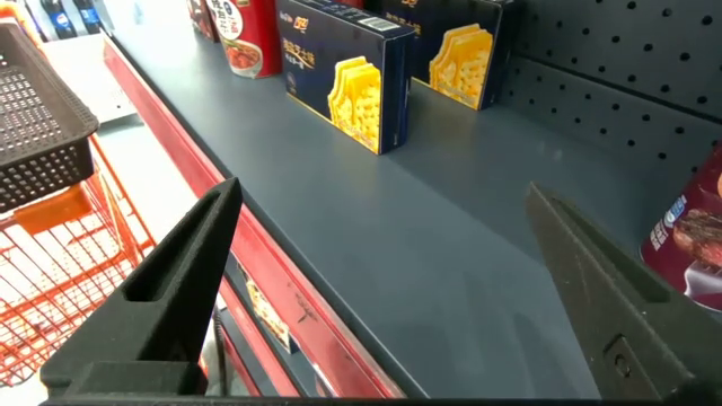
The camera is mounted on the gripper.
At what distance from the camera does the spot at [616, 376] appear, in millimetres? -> Depth: 79 millimetres.
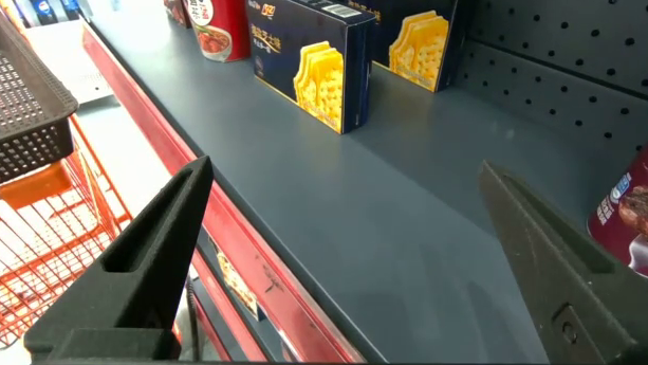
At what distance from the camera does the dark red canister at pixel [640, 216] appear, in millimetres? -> Depth: 231 millimetres.
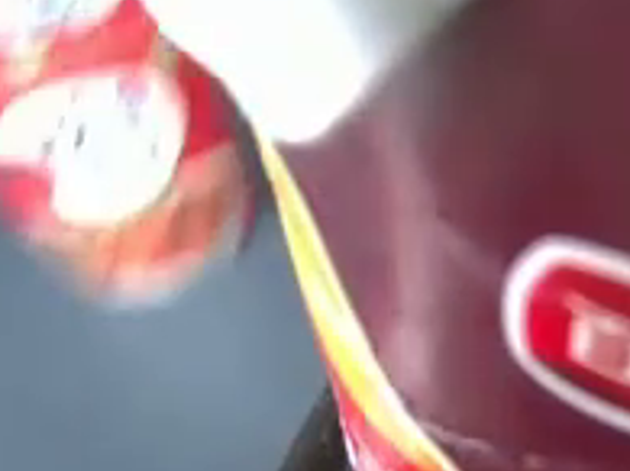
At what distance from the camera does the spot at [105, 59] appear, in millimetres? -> Depth: 299 millimetres.
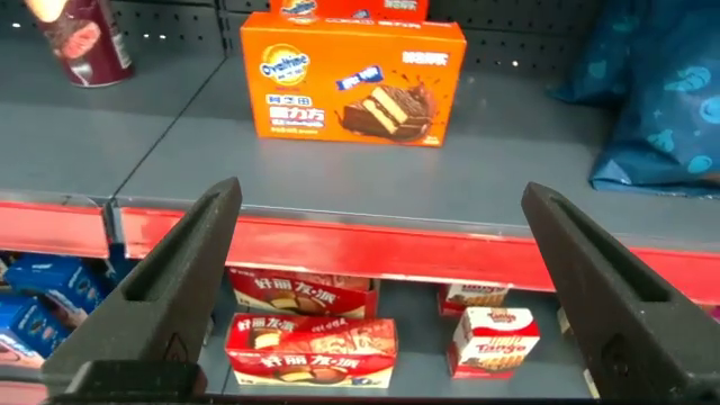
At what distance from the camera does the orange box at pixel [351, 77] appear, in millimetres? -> Depth: 311 millimetres.
